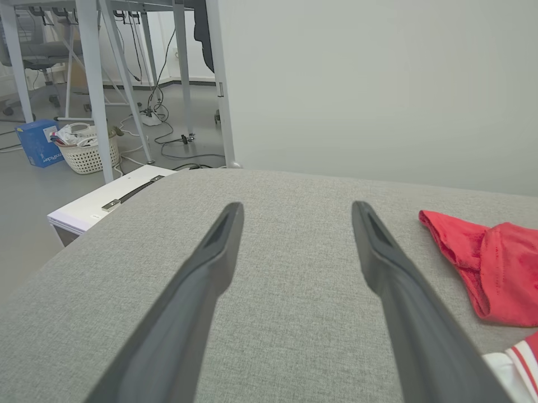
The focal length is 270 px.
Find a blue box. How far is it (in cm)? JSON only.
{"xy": [37, 143], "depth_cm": 125.1}
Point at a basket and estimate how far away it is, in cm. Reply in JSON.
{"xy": [81, 153], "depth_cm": 119.3}
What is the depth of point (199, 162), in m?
1.37
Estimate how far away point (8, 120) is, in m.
1.97
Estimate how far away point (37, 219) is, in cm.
96.2
